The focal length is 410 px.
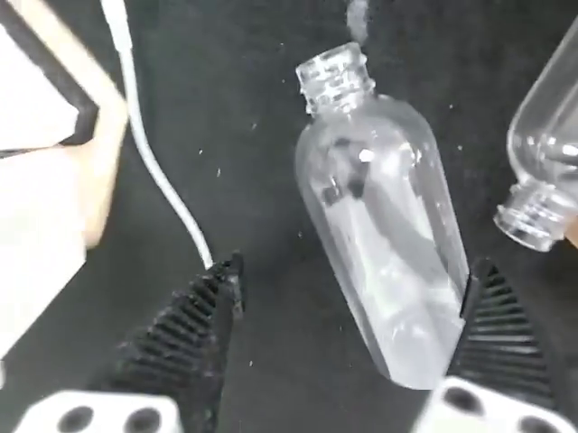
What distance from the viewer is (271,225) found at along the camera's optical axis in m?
0.164

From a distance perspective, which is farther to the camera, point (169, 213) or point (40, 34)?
point (169, 213)

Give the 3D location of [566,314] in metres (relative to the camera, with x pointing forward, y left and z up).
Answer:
(0.181, -0.125, -0.045)

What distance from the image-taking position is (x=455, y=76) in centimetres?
13.6

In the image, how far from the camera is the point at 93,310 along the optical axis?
185 mm

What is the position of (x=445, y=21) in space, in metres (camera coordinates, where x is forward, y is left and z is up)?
(0.129, -0.051, 0.060)

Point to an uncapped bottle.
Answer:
(379,234)

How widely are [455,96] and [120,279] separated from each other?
15.0cm

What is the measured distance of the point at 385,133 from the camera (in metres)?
0.134

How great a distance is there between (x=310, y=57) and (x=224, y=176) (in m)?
0.052

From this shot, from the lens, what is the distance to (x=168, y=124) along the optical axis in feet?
0.477

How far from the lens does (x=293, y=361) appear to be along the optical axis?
20.1cm

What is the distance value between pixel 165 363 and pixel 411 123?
106 millimetres

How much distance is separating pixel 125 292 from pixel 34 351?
0.062 meters

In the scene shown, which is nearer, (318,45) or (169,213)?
(318,45)

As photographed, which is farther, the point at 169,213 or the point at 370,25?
the point at 169,213

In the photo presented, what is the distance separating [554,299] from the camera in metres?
0.178

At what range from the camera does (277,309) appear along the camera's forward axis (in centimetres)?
18.6
